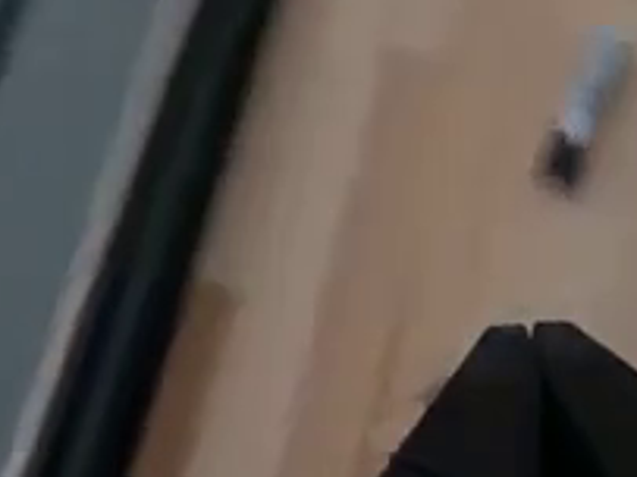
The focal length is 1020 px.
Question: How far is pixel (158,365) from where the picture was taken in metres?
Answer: 0.283m

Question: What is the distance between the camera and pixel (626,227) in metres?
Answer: 0.243m

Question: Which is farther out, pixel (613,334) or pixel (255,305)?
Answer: pixel (255,305)

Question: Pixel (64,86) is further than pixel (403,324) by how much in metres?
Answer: 1.223m

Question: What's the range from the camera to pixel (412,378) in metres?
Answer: 0.254m

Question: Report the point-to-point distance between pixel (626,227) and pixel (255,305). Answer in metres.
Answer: 0.101m

